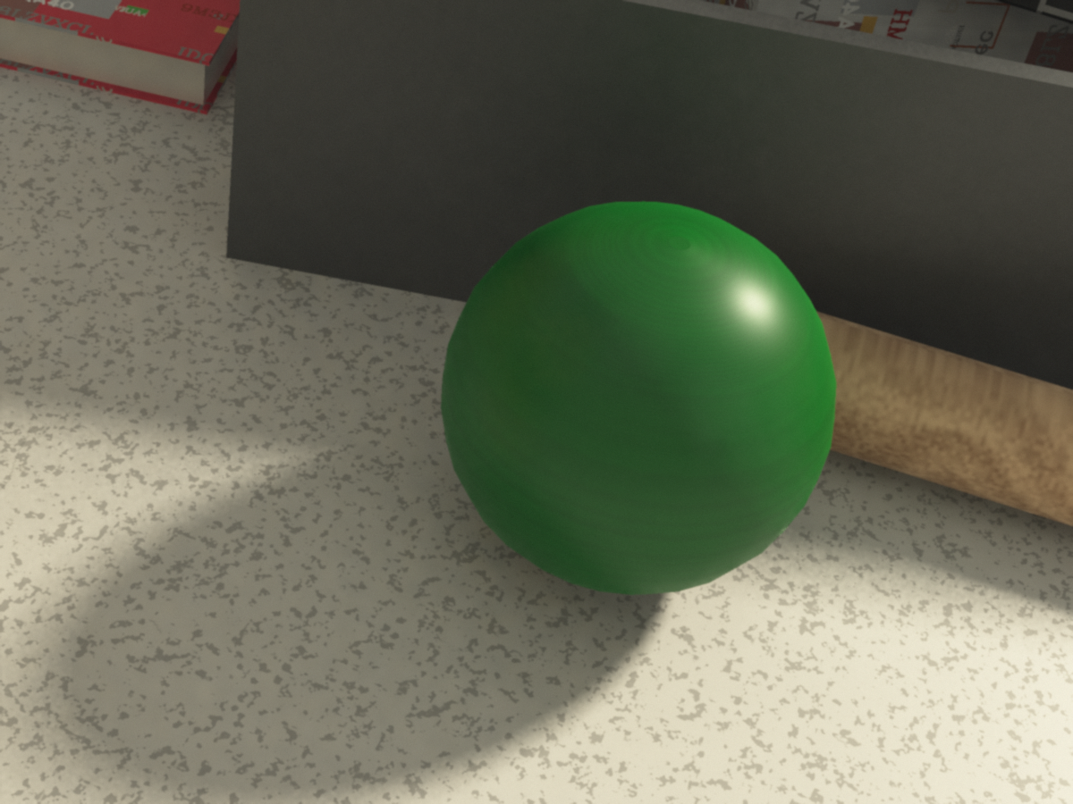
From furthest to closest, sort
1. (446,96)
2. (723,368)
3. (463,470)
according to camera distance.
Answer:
(446,96) → (463,470) → (723,368)

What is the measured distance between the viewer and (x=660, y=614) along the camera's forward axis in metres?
0.30

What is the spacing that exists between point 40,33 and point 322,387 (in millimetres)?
120

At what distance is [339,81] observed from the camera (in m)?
0.33

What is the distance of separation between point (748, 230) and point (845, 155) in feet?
0.08

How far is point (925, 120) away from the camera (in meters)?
0.32

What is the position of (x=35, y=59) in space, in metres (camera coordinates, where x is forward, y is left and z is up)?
(0.394, 0.114, 0.078)

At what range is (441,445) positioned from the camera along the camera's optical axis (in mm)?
327

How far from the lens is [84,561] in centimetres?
29.3

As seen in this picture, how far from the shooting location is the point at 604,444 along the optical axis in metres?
0.26

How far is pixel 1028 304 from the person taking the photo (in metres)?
0.35

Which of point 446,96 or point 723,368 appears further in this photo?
point 446,96

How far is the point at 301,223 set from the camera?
1.148 ft

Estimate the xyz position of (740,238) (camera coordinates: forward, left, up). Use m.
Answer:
(0.282, -0.033, 0.026)

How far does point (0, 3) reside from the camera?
38.8 cm

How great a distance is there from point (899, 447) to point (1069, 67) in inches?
5.93

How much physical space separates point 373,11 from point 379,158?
0.03 meters

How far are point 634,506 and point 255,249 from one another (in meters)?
0.12

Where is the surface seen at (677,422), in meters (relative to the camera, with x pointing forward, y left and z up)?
(0.262, -0.021, -0.003)

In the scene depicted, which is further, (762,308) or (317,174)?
(317,174)

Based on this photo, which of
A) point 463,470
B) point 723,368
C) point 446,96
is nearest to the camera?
point 723,368

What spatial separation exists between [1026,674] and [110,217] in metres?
0.20

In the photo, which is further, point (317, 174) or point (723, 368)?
point (317, 174)
